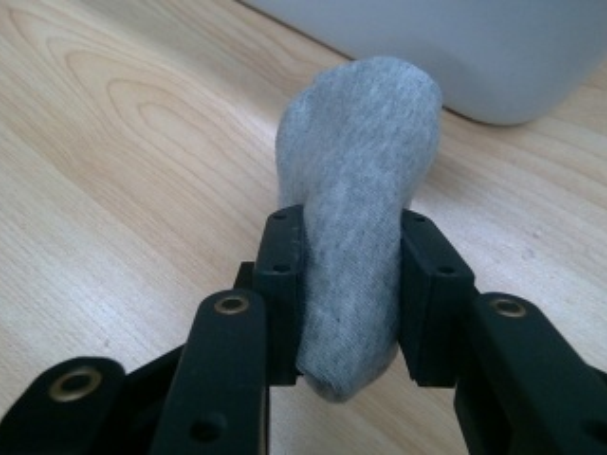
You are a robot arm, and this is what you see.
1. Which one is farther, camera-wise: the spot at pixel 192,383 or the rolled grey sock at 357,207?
the rolled grey sock at 357,207
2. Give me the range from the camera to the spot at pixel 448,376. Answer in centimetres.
7.7 cm
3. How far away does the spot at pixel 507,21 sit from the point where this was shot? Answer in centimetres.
12.2 cm
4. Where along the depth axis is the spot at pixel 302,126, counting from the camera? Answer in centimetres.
10.3 cm
